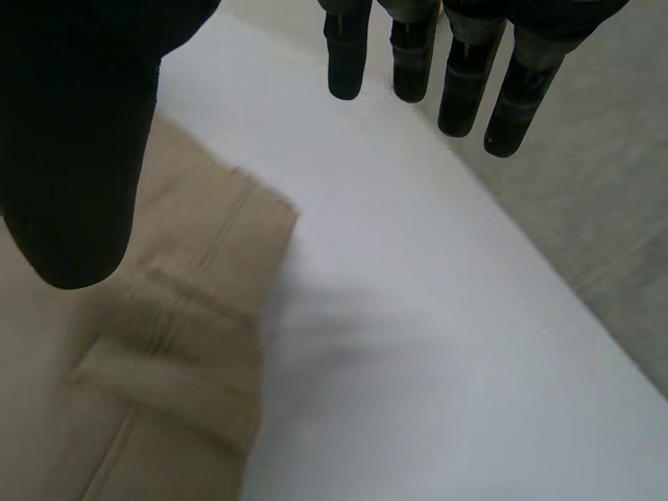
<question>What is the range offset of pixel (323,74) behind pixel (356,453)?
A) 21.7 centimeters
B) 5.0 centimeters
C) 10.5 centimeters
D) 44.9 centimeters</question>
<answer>D</answer>
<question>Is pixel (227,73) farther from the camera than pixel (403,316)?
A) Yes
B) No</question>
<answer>A</answer>
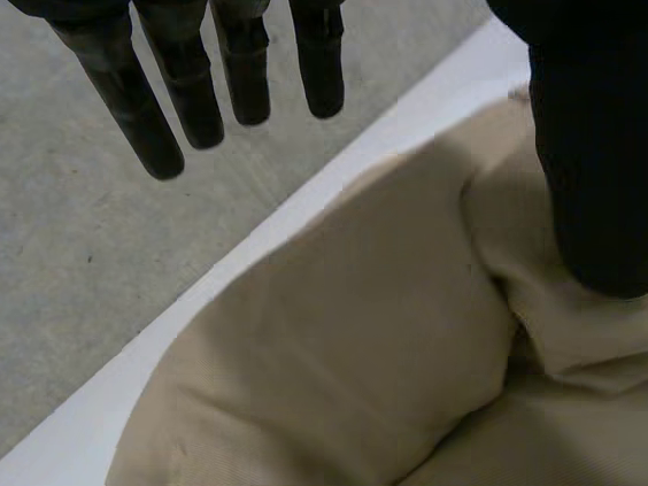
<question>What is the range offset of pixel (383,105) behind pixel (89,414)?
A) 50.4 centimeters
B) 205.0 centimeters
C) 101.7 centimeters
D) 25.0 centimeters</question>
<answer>D</answer>
